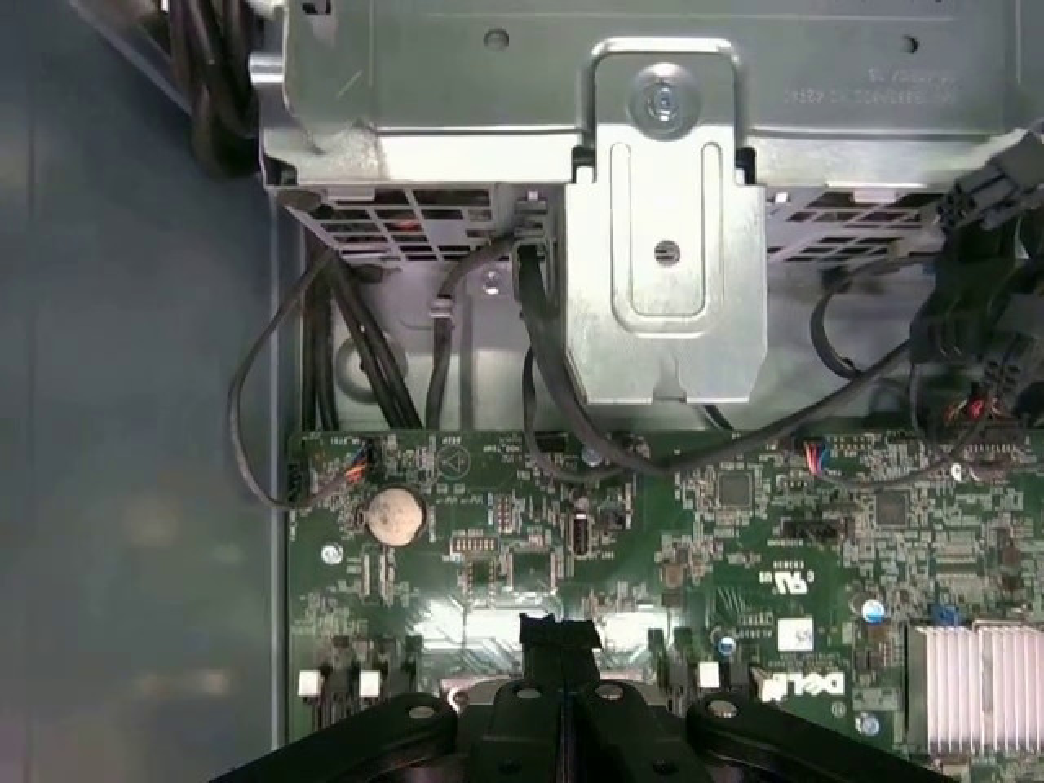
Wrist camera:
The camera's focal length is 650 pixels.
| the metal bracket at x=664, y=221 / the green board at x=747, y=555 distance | 13.9 centimetres |
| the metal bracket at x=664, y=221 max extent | 8.7 centimetres |
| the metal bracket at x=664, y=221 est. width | 4.8 centimetres |
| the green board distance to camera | 23.8 centimetres |
